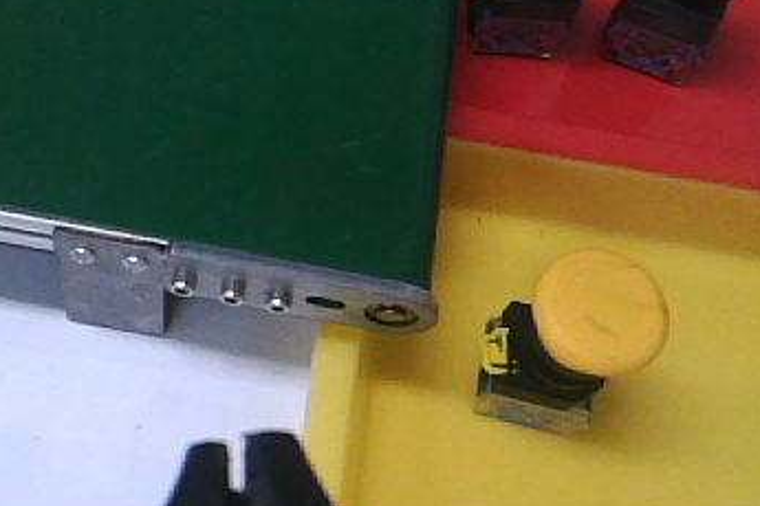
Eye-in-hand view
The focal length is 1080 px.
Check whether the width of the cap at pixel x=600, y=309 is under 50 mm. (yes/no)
Yes
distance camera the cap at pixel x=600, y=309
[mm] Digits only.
302
